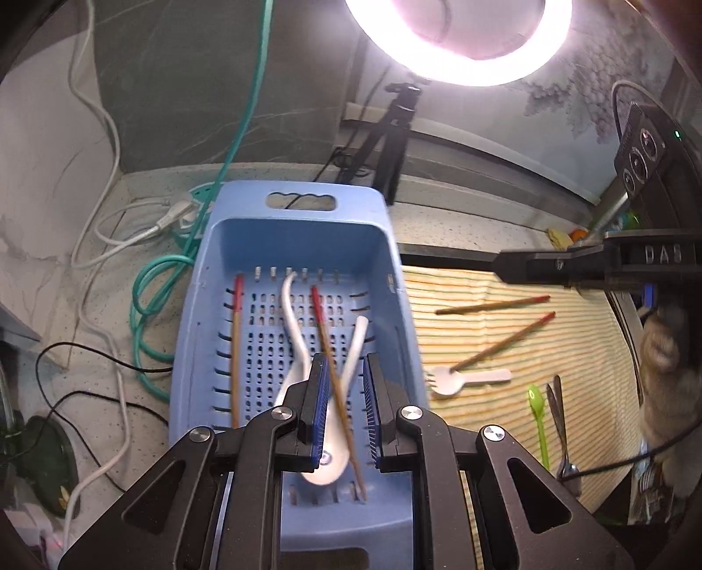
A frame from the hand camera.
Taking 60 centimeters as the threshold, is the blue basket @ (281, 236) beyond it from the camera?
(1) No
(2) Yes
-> 1
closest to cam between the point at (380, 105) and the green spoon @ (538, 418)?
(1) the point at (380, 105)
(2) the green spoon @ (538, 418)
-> 2
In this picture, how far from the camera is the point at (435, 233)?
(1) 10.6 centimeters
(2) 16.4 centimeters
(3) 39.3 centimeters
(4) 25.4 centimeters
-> 3
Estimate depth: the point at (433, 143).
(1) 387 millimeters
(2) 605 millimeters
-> 1
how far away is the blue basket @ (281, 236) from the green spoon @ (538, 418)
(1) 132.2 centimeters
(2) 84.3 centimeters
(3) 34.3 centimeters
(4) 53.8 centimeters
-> 3
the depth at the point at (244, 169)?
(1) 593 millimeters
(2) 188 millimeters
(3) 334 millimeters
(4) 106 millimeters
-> 3
